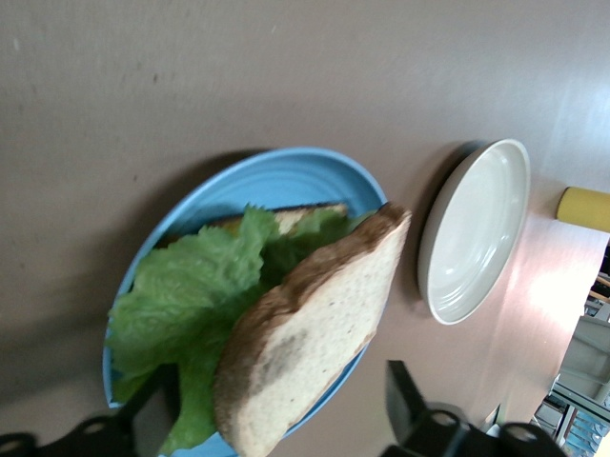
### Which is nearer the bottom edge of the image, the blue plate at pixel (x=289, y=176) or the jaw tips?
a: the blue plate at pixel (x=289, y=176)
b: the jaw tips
b

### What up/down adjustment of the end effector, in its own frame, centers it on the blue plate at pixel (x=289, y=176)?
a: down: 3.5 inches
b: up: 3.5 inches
b

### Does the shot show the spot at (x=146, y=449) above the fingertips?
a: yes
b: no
b

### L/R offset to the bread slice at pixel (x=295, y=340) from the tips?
Right: 0.2 inches.

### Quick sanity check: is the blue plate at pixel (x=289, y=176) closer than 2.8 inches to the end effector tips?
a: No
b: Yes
a

